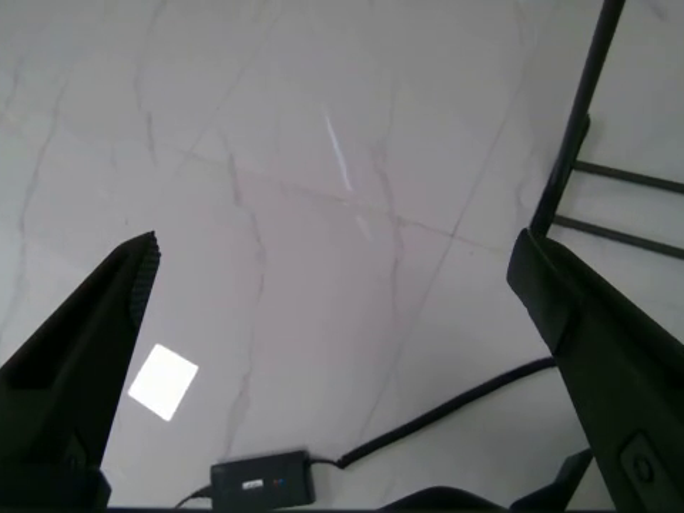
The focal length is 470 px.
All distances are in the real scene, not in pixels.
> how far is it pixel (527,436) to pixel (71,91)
about 170.8 centimeters
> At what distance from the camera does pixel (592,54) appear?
about 69.7 centimeters
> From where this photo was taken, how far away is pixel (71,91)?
about 153.8 centimeters
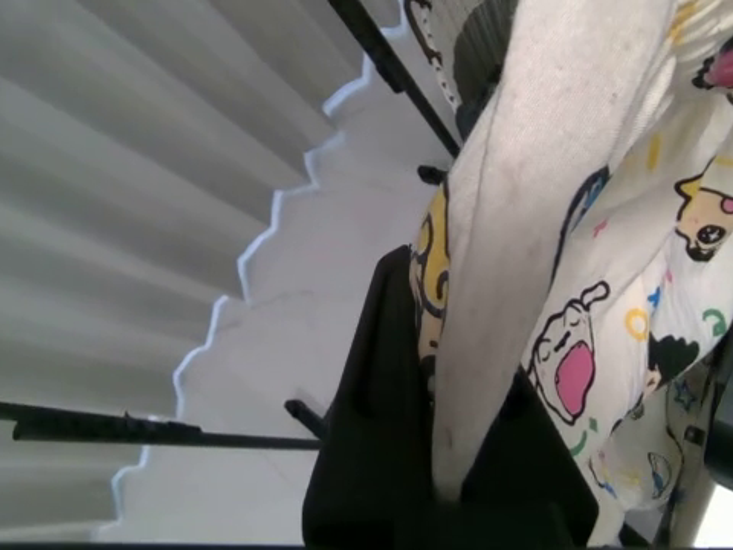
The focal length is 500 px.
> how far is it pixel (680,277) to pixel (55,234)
about 128.1 centimeters
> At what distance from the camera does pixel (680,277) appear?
about 17.9 centimeters
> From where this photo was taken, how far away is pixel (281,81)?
about 135.4 centimeters
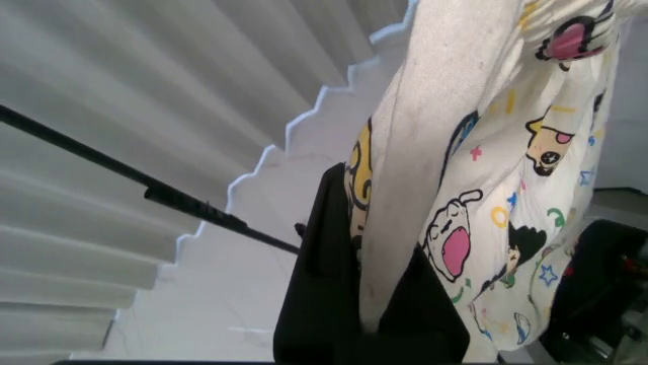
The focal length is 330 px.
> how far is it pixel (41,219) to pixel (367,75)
about 139.1 centimeters
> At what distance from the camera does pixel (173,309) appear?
about 148.1 centimeters
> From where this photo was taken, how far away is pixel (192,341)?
about 136.5 centimeters
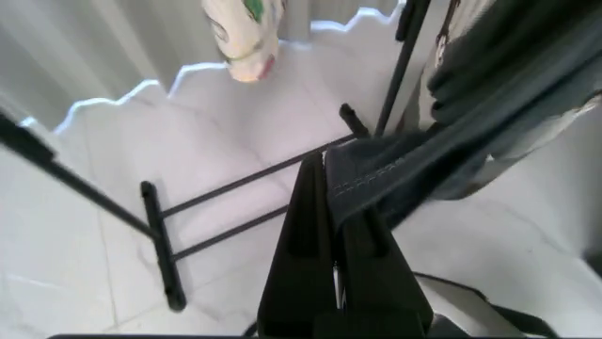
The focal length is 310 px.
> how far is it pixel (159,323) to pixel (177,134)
about 59.5 centimeters
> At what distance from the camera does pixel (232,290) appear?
about 81.0 centimeters
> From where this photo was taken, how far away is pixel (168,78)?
about 115.7 centimeters
